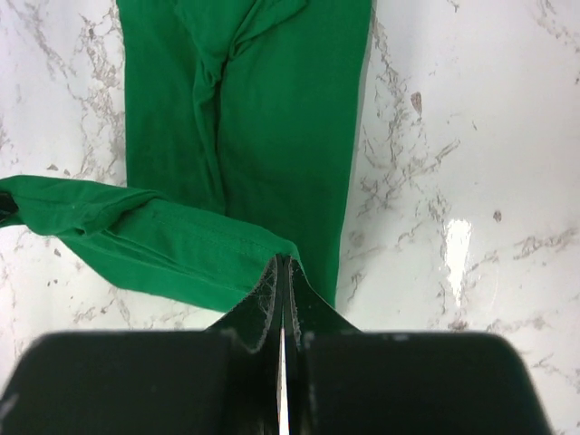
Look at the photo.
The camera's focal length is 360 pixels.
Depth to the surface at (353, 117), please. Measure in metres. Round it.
0.25 m.

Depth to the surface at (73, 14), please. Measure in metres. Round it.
0.33 m.

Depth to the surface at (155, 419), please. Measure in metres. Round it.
0.03 m.

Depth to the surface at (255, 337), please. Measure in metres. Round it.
0.07 m.

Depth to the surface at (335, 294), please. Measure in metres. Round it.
0.28 m.

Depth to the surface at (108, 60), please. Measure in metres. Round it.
0.33 m.

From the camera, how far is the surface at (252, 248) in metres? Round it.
0.16 m.

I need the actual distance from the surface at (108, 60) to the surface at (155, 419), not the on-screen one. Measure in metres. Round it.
0.37 m.

